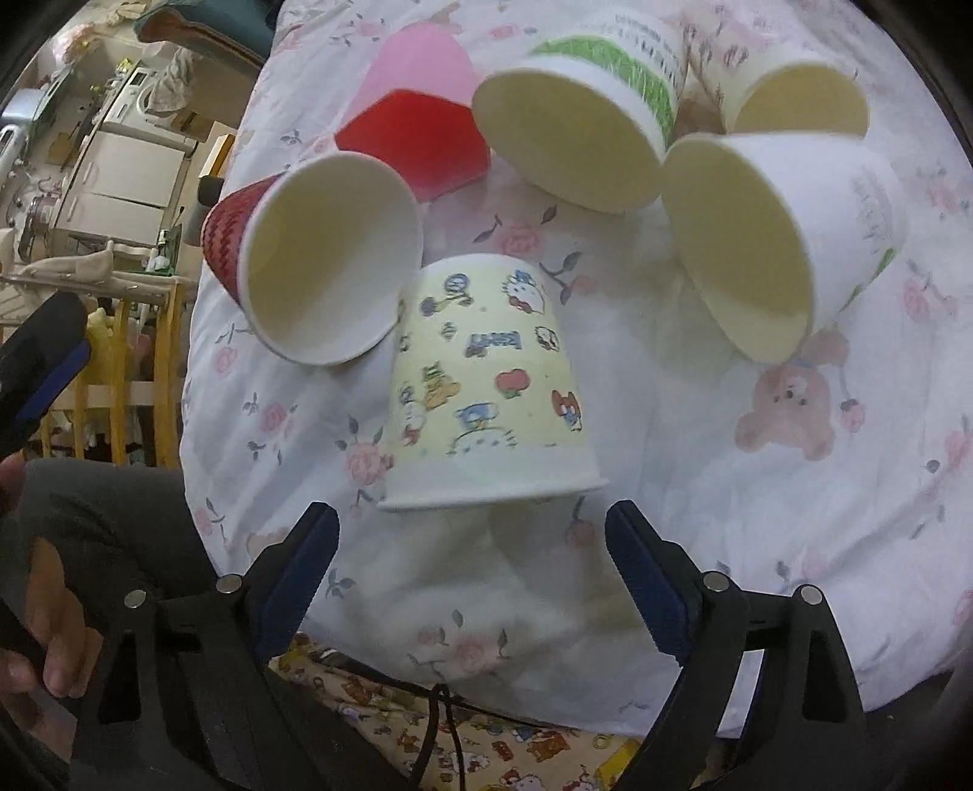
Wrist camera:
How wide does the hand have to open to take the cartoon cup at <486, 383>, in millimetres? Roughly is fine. about 50 millimeters
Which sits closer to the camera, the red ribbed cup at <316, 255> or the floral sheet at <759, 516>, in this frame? the floral sheet
